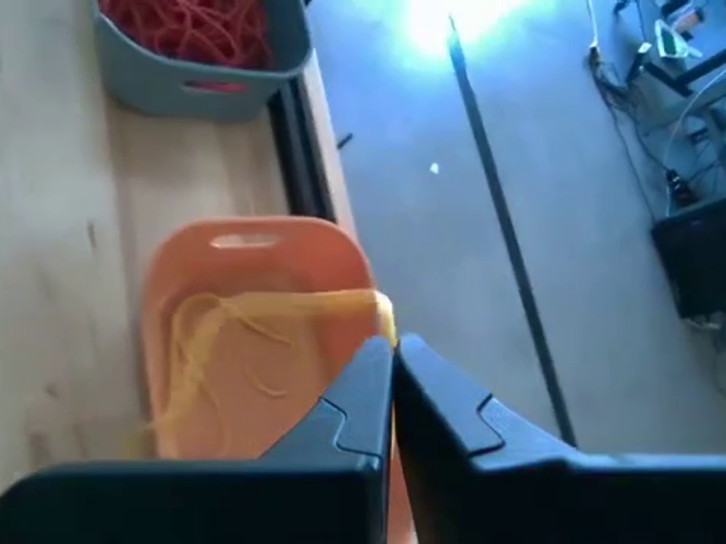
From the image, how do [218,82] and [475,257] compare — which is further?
[475,257]

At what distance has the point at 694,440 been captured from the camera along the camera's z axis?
207.0cm

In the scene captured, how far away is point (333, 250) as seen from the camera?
0.24 metres

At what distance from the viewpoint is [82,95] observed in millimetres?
247

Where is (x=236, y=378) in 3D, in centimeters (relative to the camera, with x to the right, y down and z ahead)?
(-6.4, 5.4, 24.5)

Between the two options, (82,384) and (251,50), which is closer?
(82,384)

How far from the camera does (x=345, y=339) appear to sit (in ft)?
0.84

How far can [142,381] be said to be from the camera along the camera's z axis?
22.5 centimetres

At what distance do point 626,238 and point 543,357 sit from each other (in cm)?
90.2

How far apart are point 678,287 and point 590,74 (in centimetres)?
114.2

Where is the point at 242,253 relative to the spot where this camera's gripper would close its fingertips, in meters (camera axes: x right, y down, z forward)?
(-0.066, -0.028, 0.128)

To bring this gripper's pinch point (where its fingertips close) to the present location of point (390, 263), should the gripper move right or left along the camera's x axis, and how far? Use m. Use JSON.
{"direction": "right", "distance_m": 0.074}

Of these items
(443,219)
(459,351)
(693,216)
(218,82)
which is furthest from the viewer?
(693,216)

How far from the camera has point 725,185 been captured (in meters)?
2.44

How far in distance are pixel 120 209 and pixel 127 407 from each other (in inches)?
3.81

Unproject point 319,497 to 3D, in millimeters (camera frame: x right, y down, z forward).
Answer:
(-3, 16, 34)

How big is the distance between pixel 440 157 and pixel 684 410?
4.979ft

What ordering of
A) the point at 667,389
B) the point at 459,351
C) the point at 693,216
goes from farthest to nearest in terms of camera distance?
the point at 693,216 → the point at 667,389 → the point at 459,351

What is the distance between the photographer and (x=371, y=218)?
1462mm

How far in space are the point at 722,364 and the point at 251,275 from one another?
2.82m

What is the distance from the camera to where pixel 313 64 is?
32.8cm

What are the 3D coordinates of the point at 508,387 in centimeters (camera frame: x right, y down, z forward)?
(46.2, 36.7, 156.6)

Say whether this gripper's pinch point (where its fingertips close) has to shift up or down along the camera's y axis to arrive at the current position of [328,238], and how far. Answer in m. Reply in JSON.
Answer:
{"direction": "up", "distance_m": 0.035}

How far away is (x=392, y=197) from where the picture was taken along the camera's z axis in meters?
1.53

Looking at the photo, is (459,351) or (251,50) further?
(459,351)

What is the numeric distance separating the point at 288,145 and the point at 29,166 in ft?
0.43

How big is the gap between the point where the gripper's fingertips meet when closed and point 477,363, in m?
1.48
